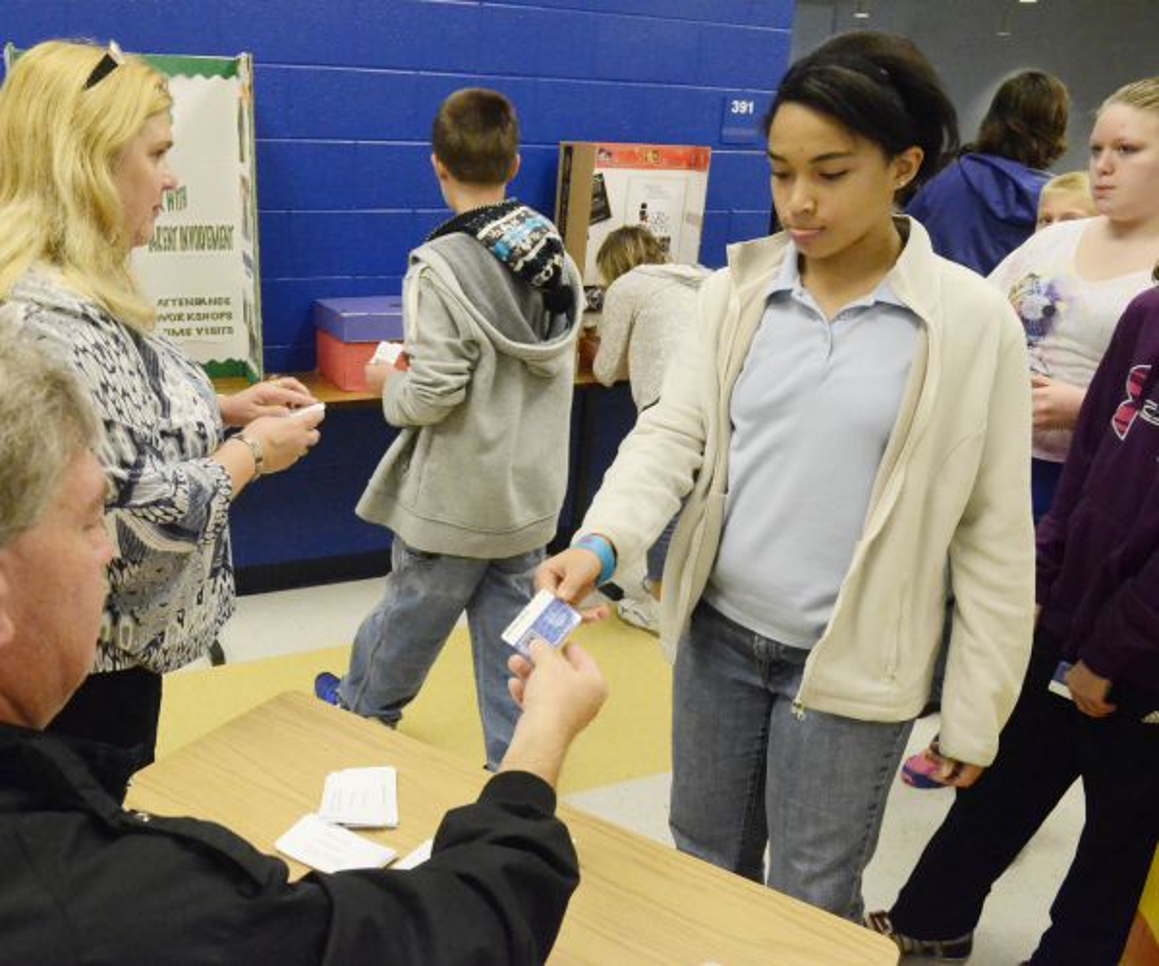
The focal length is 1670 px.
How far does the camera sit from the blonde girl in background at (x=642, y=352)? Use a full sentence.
The distance from the camera to the blonde girl in background at (x=642, y=352) is 3.97 m.
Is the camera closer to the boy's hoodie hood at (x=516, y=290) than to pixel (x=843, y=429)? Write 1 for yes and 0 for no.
0
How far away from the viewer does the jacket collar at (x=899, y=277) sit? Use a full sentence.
The image puts the jacket collar at (x=899, y=277) at a depth of 2.22 m.
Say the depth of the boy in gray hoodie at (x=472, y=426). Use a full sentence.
The camera is separated from the boy in gray hoodie at (x=472, y=426) by 3.13 m.
